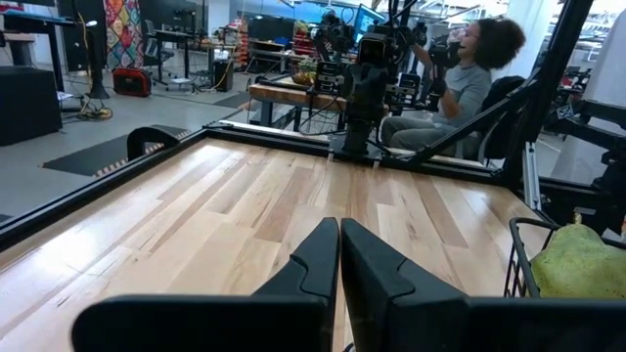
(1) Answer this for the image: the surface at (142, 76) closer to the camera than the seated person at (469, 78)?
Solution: no
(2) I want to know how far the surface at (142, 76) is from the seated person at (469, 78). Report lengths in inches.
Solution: 180.3 inches
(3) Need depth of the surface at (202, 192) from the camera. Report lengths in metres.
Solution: 0.519 metres
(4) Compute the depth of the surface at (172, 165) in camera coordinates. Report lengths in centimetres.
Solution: 59.9 centimetres
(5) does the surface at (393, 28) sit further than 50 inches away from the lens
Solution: no
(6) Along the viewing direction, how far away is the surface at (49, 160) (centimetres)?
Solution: 239.4 centimetres
